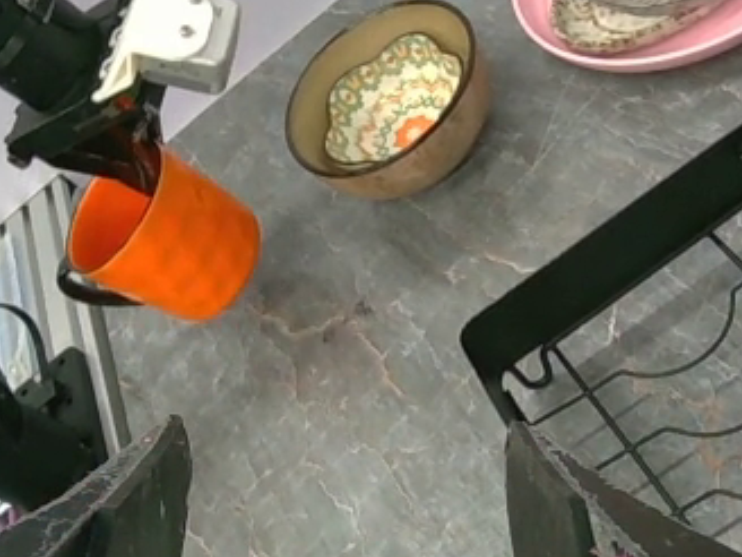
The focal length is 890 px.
Which way, right or left, would I slide the gripper in a photo edit to move it away from the orange mug @ (177,250)?
Right.
Suppose the orange mug @ (177,250) gets flicked horizontally so it leaves the picture as soon as possible. Does it go right or left?
Left.
